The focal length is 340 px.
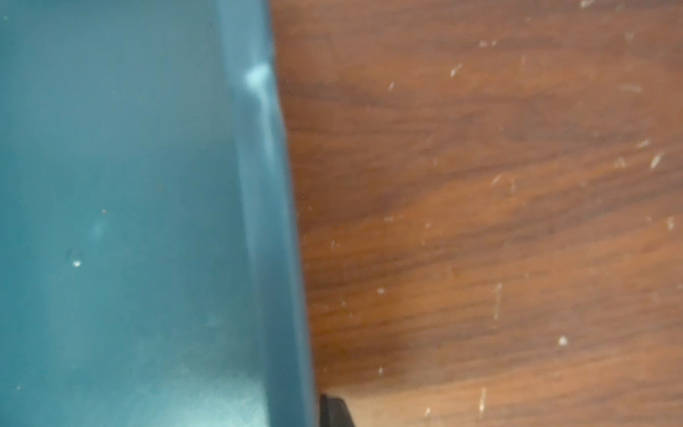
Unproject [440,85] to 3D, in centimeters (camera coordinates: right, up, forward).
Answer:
(2.8, 3.5, 10.6)

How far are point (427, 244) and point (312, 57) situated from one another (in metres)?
0.062

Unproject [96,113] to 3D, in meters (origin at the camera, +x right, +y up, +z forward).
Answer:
(-0.075, 0.029, 0.096)

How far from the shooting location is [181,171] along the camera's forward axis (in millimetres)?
99

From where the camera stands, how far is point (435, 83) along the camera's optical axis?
106 millimetres

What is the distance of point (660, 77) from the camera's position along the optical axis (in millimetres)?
111

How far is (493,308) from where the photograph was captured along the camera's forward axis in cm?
10.9

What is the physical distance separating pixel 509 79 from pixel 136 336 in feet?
0.437

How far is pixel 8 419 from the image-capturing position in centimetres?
9.6

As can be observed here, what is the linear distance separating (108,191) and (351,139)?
2.99 inches

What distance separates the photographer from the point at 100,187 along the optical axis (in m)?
0.098

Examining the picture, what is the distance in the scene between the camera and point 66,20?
0.094 m

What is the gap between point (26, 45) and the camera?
9.4cm

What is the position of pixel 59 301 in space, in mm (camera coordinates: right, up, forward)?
(-90, -26, 98)

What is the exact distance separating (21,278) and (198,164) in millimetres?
68

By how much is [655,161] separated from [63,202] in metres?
0.177

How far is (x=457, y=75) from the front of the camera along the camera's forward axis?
106 mm

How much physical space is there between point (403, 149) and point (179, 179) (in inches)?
2.68
